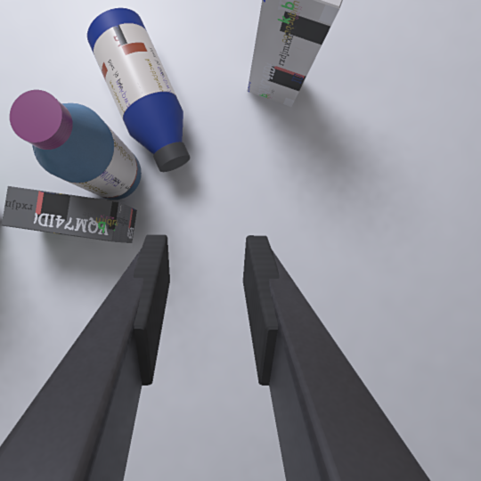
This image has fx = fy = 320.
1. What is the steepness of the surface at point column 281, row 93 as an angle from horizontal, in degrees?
90°
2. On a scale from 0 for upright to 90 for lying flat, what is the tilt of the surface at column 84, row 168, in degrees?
26°
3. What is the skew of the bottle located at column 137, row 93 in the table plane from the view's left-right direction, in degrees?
66°
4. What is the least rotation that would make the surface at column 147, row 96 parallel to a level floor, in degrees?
6°
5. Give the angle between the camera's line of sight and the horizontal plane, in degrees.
86°
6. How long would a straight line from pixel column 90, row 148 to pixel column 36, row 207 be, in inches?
3 inches
